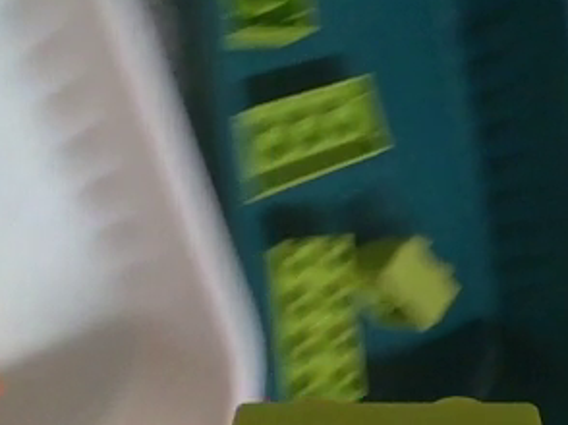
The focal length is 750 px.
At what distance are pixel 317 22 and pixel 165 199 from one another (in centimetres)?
12.6

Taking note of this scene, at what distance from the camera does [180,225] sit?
217 millimetres

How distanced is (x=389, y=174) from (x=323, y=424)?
0.252 metres

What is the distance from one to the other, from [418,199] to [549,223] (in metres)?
0.058

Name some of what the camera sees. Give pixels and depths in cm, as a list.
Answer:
- teal tub (528, 14): 31.4 cm

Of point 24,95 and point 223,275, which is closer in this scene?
point 223,275

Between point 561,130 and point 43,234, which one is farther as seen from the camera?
point 561,130

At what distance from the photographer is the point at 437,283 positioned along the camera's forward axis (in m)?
0.292

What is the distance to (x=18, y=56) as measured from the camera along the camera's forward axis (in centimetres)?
25.1

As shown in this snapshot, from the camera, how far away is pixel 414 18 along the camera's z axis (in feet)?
1.105

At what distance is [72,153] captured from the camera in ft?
0.833

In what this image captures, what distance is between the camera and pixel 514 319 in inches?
13.22

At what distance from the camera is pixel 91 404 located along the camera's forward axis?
0.256m

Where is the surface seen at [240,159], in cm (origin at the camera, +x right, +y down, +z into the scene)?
(-1.2, -1.5, 22.0)

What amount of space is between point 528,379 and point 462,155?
0.106 metres

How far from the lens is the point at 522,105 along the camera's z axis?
0.322m

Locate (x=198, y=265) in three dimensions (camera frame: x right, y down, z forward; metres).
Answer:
(-0.024, 0.015, 0.217)
